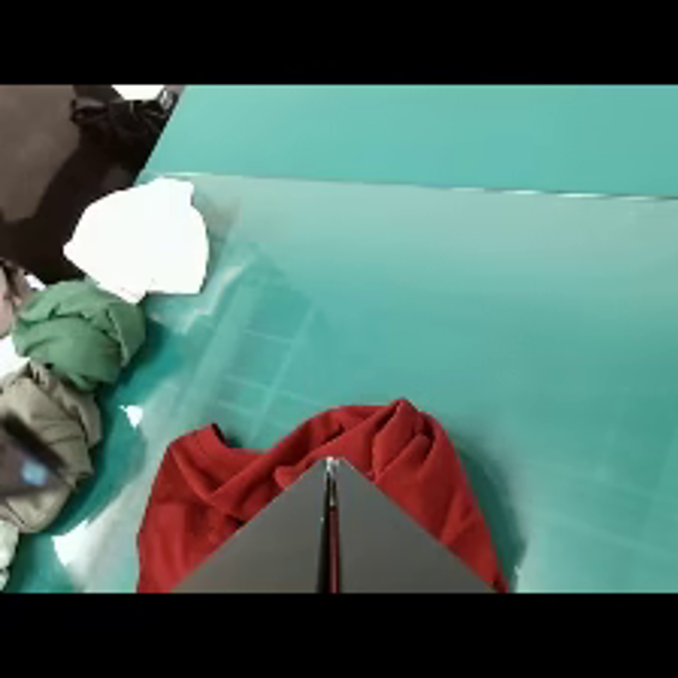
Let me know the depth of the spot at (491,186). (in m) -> Around 0.756 m.
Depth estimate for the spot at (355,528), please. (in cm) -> Around 14.0 cm.
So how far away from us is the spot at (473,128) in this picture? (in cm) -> Around 80.1 cm.
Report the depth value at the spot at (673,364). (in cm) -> Around 58.7 cm.
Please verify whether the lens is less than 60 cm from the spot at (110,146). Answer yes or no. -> No.
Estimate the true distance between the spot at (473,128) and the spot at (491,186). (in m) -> Around 0.091 m.
